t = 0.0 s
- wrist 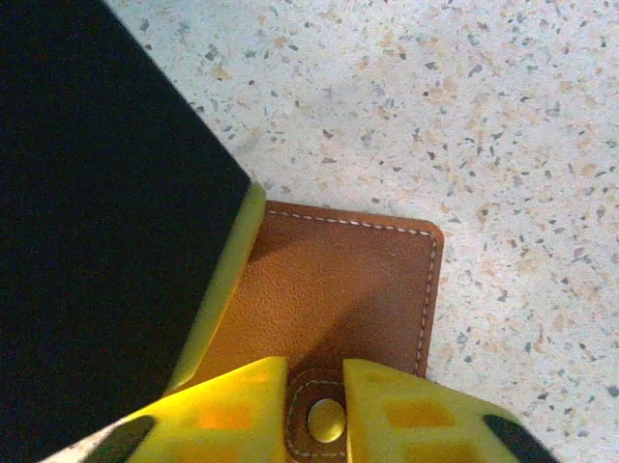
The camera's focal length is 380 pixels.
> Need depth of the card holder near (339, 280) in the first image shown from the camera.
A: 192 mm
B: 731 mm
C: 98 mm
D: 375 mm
C: 98 mm
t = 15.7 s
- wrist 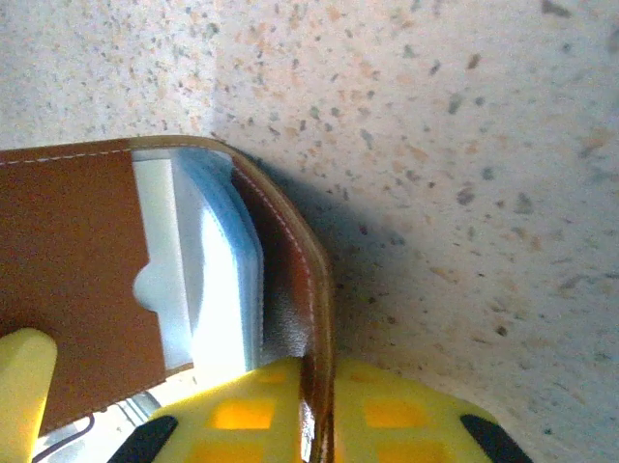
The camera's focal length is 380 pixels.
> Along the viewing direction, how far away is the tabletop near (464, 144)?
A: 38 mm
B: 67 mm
B: 67 mm
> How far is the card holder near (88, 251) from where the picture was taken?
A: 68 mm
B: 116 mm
B: 116 mm
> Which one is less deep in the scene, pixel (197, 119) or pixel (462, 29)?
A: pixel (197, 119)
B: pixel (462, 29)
B: pixel (462, 29)
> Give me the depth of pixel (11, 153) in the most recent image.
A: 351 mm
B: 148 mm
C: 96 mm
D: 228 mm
C: 96 mm
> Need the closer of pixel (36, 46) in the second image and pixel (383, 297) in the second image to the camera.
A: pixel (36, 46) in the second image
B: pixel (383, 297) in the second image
B: pixel (383, 297) in the second image
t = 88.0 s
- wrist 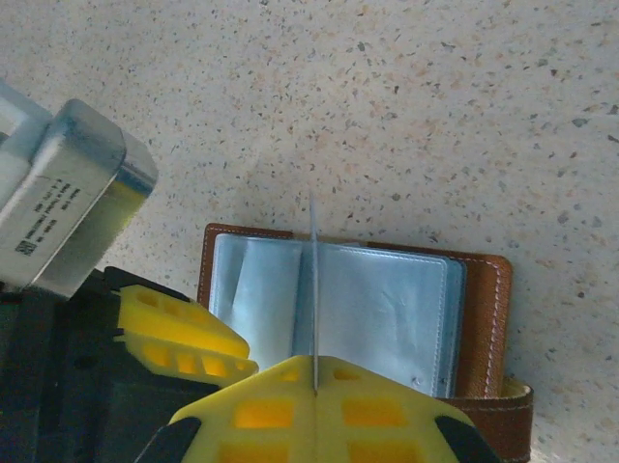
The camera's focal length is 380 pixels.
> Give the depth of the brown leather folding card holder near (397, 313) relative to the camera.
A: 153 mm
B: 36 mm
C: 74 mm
A: 153 mm
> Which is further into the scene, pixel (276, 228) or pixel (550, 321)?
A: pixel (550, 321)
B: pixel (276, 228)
B: pixel (276, 228)
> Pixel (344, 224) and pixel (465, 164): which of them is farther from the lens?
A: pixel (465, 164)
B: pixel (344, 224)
B: pixel (344, 224)
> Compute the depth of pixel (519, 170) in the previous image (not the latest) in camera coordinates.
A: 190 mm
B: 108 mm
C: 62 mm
C: 62 mm
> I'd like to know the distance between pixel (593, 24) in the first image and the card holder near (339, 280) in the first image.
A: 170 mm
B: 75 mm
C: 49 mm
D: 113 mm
D: 113 mm
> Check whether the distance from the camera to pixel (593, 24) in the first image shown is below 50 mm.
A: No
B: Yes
A: No
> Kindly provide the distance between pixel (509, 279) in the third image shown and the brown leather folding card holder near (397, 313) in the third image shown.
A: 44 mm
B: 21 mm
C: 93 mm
A: 44 mm
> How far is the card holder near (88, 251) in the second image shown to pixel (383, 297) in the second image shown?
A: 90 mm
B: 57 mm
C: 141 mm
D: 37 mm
A: 90 mm
